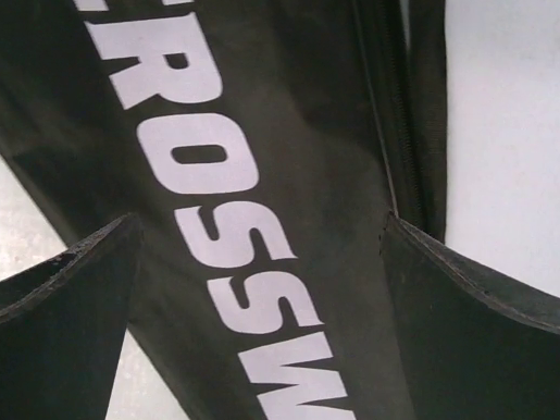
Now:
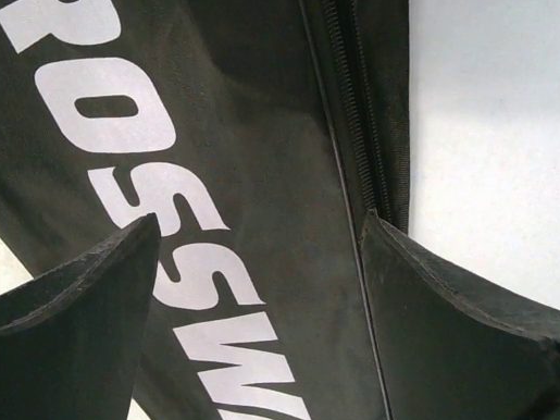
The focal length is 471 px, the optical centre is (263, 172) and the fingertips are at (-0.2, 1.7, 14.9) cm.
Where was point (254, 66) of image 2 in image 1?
[330, 121]
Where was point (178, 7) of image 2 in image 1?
[276, 74]
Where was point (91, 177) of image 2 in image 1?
[178, 216]
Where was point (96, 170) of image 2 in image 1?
[183, 209]
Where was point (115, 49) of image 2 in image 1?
[214, 106]
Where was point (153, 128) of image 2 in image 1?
[239, 172]
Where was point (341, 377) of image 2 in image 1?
[389, 386]
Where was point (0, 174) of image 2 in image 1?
[97, 214]
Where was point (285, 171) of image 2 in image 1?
[349, 204]
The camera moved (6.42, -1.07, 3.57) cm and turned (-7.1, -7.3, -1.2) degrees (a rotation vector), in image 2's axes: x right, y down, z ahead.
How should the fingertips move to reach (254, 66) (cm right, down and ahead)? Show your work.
Same point in image 1: (330, 121)
Lens distortion: small
With the camera's turn undone = (330, 121) rotated by (7.1, 7.3, 1.2) degrees = (397, 61)
Parallax in x = 397 - 254 = 143 px
Pixels from centre = 397 - 263 = 134 px
Depth = (focal length * move right - pixels from centre * move ahead) / parallax = (471 * 6.42 - 134 * 3.57) / 143 = (3023.82 - 478.38) / 143 = 2545.44 / 143 = 17.8 cm
Right of the camera = (x - centre x) * depth / focal length = (254 - 263) * 17.8 / 471 = -0.3 cm
Down from the camera = (y - centre y) * depth / focal length = (66 - 172) * 17.8 / 471 = -4.0 cm
Offset = (right, down, depth) - fingertips = (-0.3, -4.0, 17.8) - (-0.2, 1.7, 14.9) = (-0.1, -5.7, 2.9) cm
Between the fingers? no
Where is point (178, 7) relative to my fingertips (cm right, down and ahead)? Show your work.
Same point in image 1: (276, 74)
Lens distortion: small
With the camera's turn undone = (276, 74) rotated by (7.1, 7.3, 1.2) degrees = (341, 10)
Parallax in x = 341 - 178 = 163 px
Pixels from centre = 341 - 263 = 78 px
Depth = (focal length * move right - pixels from centre * move ahead) / parallax = (471 * 6.42 - 78 * 3.57) / 163 = (3023.82 - 278.46) / 163 = 2745.36 / 163 = 16.8 cm
Right of the camera = (x - centre x) * depth / focal length = (178 - 263) * 16.8 / 471 = -3.0 cm
Down from the camera = (y - centre y) * depth / focal length = (7 - 172) * 16.8 / 471 = -5.9 cm
Offset = (right, down, depth) - fingertips = (-3.0, -5.9, 16.8) - (-0.2, 1.7, 14.9) = (-2.8, -7.6, 1.9) cm
Between the fingers? no
